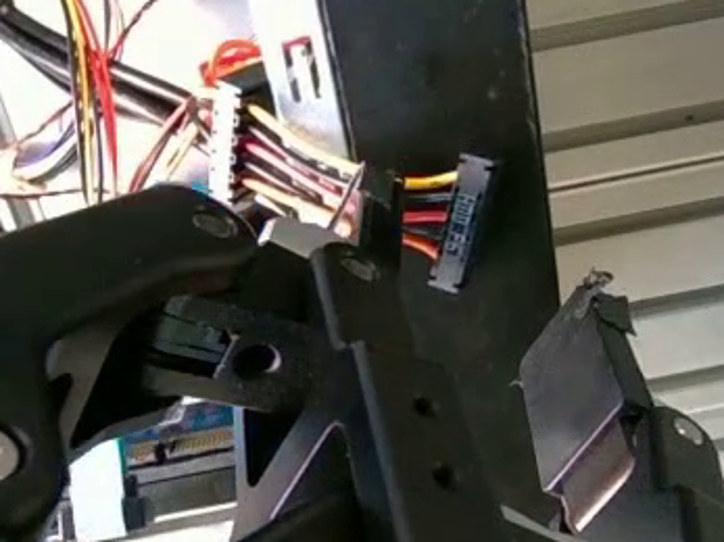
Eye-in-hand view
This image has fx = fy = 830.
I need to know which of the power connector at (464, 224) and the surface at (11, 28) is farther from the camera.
the surface at (11, 28)
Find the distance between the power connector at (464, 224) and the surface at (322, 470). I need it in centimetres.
6.7 centimetres
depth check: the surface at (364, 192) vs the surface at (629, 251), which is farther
the surface at (629, 251)
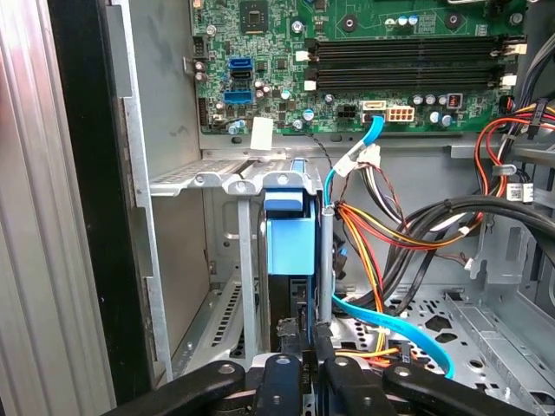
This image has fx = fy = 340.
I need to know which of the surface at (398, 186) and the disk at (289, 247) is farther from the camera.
the surface at (398, 186)
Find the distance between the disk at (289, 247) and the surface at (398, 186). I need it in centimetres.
17.9 centimetres
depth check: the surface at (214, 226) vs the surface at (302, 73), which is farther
the surface at (214, 226)
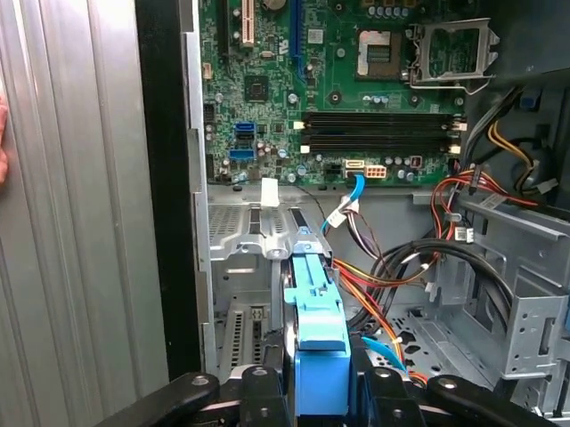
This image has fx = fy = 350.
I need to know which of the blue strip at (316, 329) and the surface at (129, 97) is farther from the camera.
the surface at (129, 97)
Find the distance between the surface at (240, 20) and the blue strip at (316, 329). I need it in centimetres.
26.7 centimetres
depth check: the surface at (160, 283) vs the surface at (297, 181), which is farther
the surface at (297, 181)
